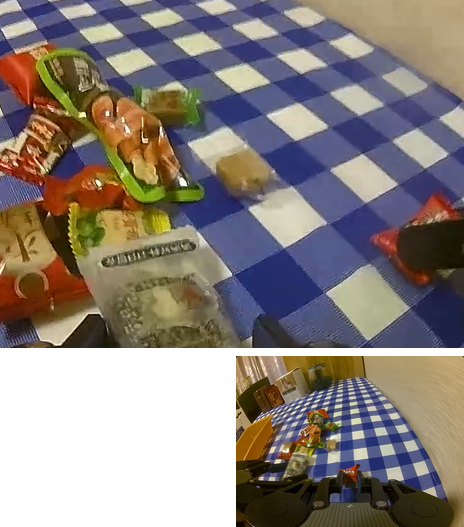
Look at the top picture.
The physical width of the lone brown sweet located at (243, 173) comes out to 0.024 m.
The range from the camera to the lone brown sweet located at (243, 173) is 0.218 m.
